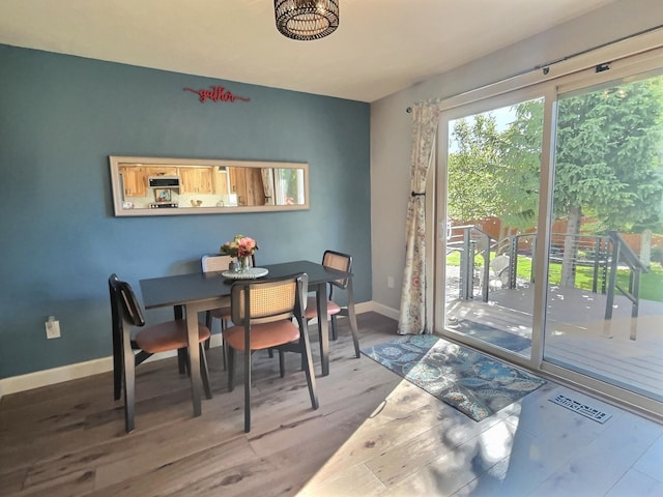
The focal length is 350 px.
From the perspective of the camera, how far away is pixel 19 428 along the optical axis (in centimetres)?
210

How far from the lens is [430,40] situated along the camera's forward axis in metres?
2.42

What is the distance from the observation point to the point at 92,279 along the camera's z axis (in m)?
2.69

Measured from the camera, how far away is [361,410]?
7.19 feet

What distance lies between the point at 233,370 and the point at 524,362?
7.21ft

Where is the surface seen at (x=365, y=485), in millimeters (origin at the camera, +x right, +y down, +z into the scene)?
(156, 1100, 1605)

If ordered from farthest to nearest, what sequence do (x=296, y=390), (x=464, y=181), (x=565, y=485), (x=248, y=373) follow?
1. (x=464, y=181)
2. (x=296, y=390)
3. (x=248, y=373)
4. (x=565, y=485)

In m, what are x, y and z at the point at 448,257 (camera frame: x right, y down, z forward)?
(1.11, 0.08, 3.28)

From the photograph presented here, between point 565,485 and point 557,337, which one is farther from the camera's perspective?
point 557,337

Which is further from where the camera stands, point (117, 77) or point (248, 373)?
point (117, 77)

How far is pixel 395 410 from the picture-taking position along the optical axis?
2178 millimetres

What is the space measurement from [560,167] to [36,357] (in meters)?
4.03

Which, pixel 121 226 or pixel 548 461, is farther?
pixel 121 226

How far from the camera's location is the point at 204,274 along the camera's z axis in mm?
2707

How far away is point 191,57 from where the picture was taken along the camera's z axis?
102 inches

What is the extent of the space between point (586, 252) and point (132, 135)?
11.4 ft

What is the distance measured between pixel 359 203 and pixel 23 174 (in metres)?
2.94

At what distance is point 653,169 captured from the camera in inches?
79.4

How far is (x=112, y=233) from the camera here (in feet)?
8.95

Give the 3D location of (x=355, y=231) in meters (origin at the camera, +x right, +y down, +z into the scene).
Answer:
(0.28, -0.20, 4.00)

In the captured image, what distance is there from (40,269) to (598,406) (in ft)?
12.7

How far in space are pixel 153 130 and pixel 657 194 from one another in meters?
3.50

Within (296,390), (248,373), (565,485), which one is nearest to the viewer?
(565,485)
